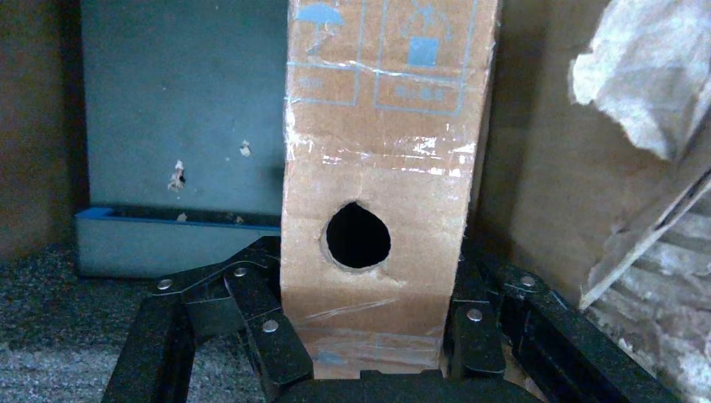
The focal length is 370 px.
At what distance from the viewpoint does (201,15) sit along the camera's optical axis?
22.4 cm

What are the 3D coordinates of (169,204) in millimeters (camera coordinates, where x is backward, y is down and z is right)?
(-241, -1, -124)

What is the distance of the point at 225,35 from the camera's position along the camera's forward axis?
0.227 m

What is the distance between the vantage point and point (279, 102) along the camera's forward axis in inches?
9.42

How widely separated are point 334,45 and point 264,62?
0.554 feet

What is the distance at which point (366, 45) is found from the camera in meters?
0.083

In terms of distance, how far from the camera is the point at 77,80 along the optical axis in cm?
22.6

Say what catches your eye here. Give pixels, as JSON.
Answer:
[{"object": "cardboard box", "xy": [382, 193]}]

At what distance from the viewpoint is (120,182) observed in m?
0.239

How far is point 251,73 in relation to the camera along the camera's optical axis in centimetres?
23.3

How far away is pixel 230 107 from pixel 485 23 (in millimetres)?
189

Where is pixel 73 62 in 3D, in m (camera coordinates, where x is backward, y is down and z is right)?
(-0.225, -0.089, -0.177)

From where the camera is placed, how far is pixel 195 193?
0.241 meters
